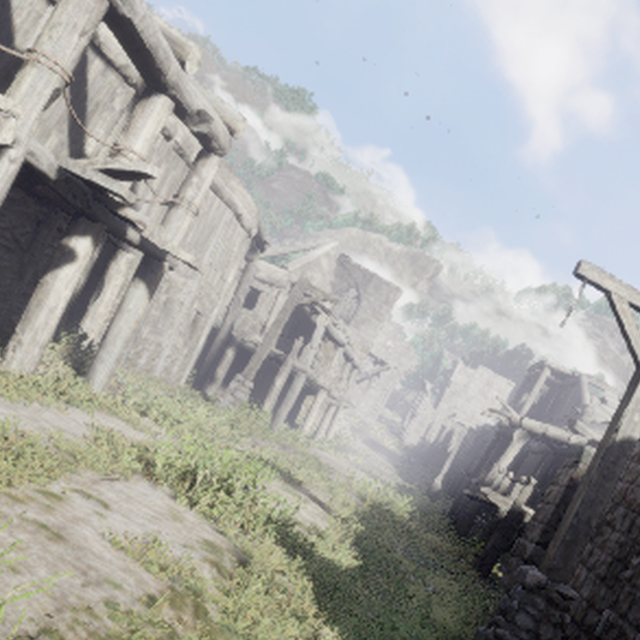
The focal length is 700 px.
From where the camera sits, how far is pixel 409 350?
73167 mm

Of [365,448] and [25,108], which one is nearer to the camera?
[25,108]

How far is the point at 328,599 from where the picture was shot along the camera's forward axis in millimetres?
6683

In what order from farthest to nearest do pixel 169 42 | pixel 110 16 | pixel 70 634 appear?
pixel 169 42
pixel 110 16
pixel 70 634

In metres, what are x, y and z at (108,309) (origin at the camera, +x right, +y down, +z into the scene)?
(-4.51, -0.24, 15.77)

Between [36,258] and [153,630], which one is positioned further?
[36,258]

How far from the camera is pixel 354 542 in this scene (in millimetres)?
10434

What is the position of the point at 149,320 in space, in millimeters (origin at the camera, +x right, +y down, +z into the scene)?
(-4159, -3, 18059)

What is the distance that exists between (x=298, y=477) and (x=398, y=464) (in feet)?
133

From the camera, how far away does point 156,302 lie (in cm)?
1800

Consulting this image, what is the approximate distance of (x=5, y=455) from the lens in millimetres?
5419

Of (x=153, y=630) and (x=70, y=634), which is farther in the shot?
(x=153, y=630)

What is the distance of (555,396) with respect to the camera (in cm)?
4523

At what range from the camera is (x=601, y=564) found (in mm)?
11399

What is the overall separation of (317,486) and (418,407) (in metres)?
59.0

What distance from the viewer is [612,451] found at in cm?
776

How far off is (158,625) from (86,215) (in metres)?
6.56

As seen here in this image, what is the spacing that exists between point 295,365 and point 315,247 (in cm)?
856

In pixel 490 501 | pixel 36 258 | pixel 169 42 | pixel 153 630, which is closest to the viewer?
pixel 153 630

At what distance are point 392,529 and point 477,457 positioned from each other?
38301 mm

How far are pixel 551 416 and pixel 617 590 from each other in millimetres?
34187

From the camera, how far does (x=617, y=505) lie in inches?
473

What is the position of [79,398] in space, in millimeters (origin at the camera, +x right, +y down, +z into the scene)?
(-2887, 962, 8937)
